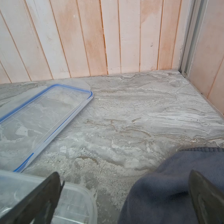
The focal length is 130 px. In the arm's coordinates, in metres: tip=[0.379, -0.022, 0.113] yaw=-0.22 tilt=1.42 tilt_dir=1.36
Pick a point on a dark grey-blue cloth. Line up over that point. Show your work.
Dark grey-blue cloth: pixel (173, 184)
Where the gripper would land: (130, 214)
Gap right in the image: about 0.045 m
Gap up in the image: about 0.016 m
Image right, in the arm's axes = (cos(yaw), sin(yaw)) = (cos(-0.22), sin(-0.22)) = (0.976, -0.218)
Image up, in the arm's axes = (-sin(yaw), cos(yaw)) = (0.218, 0.976)
Move = gap right * image right + gap up * image up = 0.045 * (0.976, -0.218) + 0.016 * (0.218, 0.976) = (0.047, 0.006) m
New position = tip + move = (0.379, -0.022) + (0.047, 0.006) = (0.426, -0.016) m
Length of the move = sqrt(0.047^2 + 0.006^2) = 0.047 m
Lined up before moving (within 0.02 m)? 0.047 >= 0.02, so no
